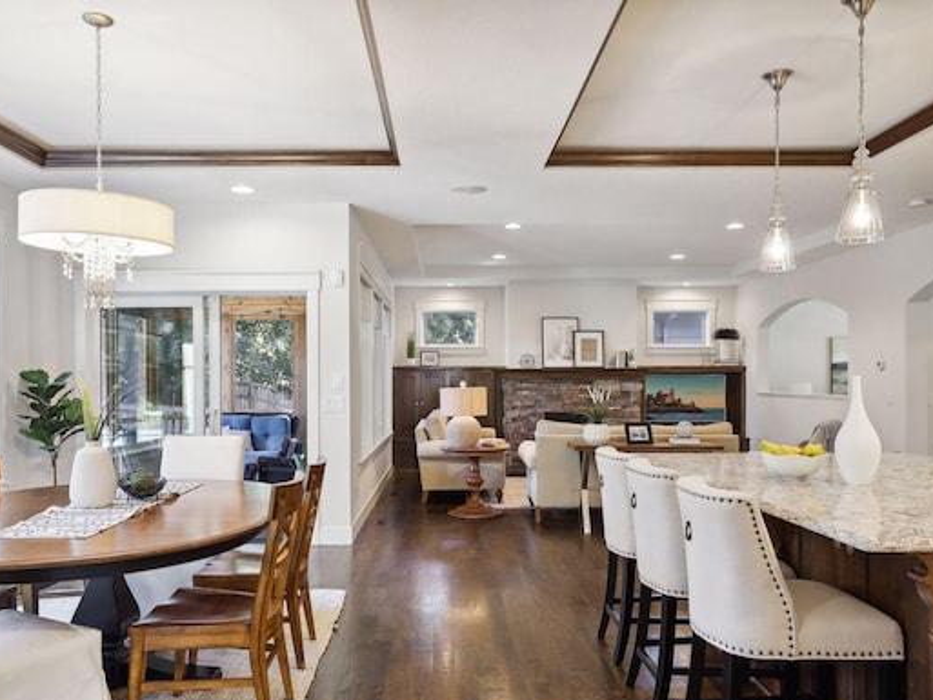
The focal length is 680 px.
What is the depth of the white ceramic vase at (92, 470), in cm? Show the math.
Opposite edges: (94, 440), (93, 508)
Physical size ≈ 26.7 cm
Apparent size = sqrt((94 - 93)^2 + (508 - 440)^2) = 68 px
Depth = focal length * physical size / apparent size = 680 * 26.7 / 68 = 267.0 cm
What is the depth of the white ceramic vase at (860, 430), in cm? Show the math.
Opposite edges: (860, 376), (850, 485)
Physical size ≈ 39.2 cm
Apparent size = sqrt((860 - 850)^2 + (485 - 376)^2) = 109 px
Depth = focal length * physical size / apparent size = 680 * 39.2 / 109 = 244.6 cm
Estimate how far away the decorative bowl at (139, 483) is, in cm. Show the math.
Opposite edges: (118, 483), (166, 483)
Physical size ≈ 20.0 cm
Apparent size = 166 - 118 = 48 px
Depth = focal length * physical size / apparent size = 680 * 20.0 / 48 = 283.3 cm
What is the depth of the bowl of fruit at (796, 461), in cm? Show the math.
Opposite edges: (759, 451), (826, 454)
Physical size ≈ 25.2 cm
Apparent size = sqrt((826 - 759)^2 + (454 - 451)^2) = 67 px
Depth = focal length * physical size / apparent size = 680 * 25.2 / 67 = 255.8 cm
